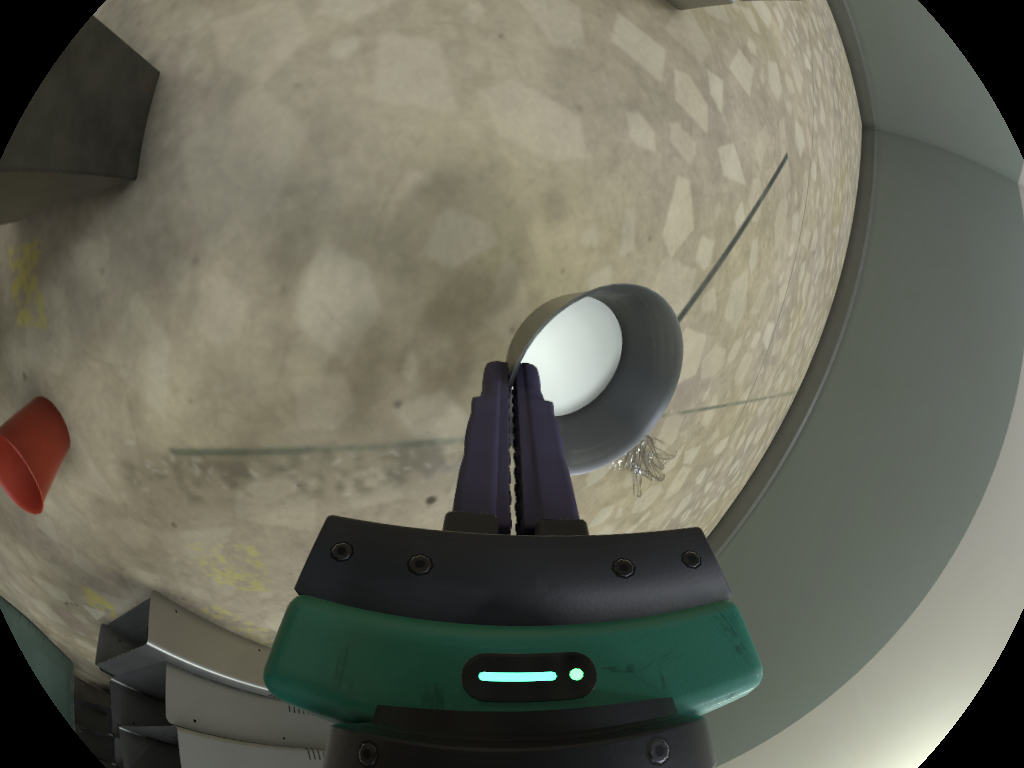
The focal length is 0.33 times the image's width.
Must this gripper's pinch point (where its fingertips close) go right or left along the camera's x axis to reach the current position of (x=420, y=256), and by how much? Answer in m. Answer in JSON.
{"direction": "left", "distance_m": 0.062}

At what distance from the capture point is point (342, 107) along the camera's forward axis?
0.462ft

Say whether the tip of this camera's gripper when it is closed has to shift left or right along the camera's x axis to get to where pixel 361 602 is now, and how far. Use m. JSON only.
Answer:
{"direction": "left", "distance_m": 0.024}

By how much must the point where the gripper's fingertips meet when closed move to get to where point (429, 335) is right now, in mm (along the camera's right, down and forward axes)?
(-61, -33, 77)

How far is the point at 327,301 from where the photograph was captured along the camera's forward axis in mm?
197

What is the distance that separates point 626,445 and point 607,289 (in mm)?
102

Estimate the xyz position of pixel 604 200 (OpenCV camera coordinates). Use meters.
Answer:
(0.083, -0.164, 0.263)

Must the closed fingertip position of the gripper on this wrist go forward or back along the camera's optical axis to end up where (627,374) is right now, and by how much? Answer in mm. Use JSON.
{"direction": "forward", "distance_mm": 40}

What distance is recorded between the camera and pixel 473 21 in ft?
0.458

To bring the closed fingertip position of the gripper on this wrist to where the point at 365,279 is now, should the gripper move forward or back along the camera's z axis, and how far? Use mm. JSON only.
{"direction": "forward", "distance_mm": 36}

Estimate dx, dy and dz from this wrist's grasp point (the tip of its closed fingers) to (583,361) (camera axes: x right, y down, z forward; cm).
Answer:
(4.4, -1.0, 3.3)

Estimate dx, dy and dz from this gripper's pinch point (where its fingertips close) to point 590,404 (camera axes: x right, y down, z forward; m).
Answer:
(0.053, 0.017, 0.050)

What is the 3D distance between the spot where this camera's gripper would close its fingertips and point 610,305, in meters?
0.073

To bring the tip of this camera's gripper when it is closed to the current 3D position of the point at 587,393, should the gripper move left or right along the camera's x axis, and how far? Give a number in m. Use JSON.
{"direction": "right", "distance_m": 0.050}

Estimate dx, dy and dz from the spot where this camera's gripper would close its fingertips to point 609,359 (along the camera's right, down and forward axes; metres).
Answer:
(0.063, -0.012, 0.040)

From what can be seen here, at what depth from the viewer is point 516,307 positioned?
0.272 m

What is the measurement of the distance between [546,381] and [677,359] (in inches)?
3.10

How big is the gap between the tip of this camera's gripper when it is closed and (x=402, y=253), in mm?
119

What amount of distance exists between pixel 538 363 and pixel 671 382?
81 millimetres

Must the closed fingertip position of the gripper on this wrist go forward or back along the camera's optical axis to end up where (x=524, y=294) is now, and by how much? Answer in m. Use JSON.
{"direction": "forward", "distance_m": 0.101}
